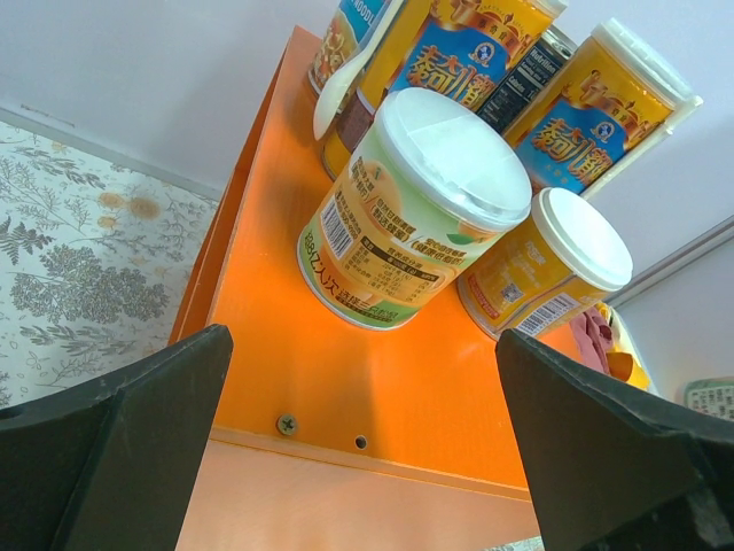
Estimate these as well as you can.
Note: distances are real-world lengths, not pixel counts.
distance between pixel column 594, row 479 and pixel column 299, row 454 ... 0.12 metres
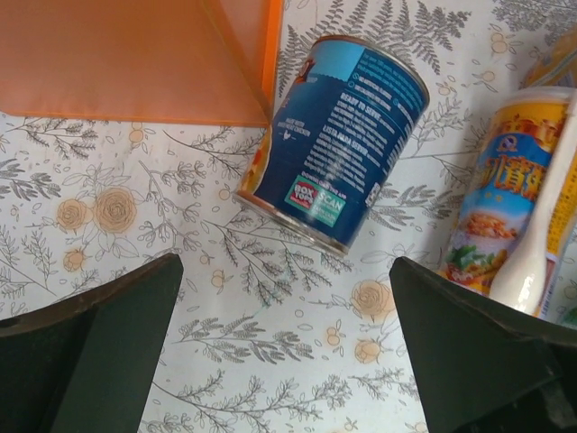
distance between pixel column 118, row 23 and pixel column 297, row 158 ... 0.10 metres
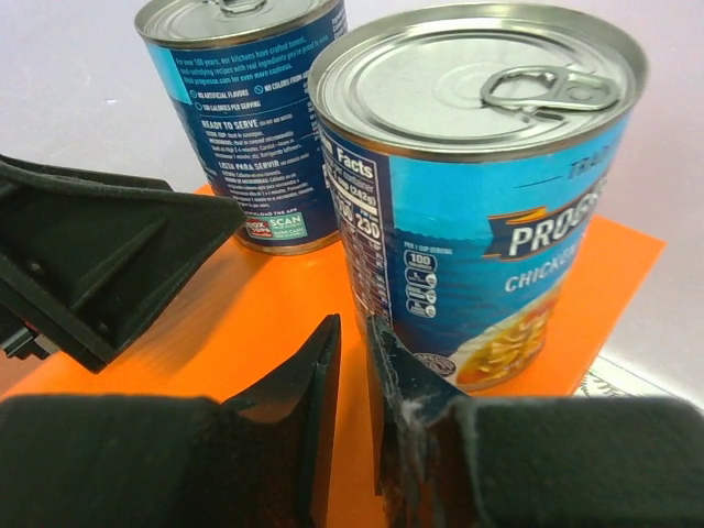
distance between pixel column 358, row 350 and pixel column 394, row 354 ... 0.08 metres
